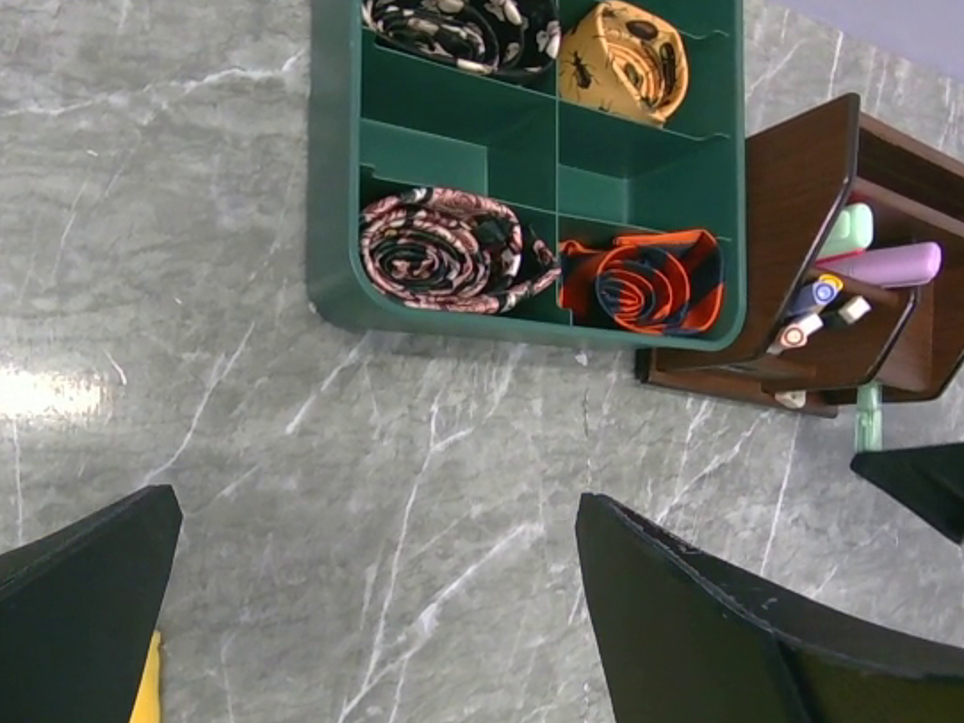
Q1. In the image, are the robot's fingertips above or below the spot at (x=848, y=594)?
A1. above

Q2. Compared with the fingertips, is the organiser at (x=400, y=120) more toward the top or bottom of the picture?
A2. top

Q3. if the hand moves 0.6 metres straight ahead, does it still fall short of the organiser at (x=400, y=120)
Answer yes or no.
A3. no

